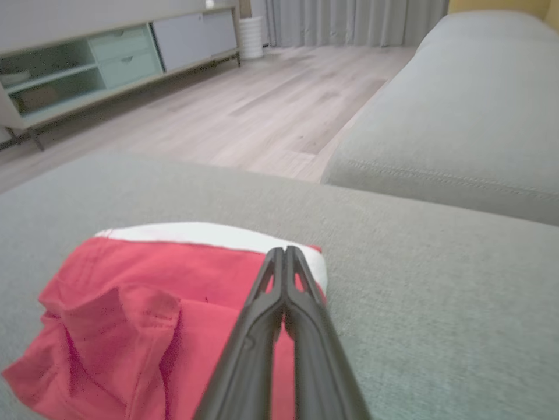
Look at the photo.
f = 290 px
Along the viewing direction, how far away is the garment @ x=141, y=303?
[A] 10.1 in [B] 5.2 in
[B]
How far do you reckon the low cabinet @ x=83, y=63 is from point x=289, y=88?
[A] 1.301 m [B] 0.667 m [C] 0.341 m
[A]
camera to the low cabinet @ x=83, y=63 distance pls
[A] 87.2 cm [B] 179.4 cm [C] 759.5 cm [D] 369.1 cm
[B]
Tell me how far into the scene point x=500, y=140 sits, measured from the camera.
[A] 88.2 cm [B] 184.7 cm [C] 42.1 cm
[C]
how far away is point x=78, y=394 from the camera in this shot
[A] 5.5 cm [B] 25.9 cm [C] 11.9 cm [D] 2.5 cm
[C]
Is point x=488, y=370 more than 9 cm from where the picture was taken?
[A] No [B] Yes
[B]
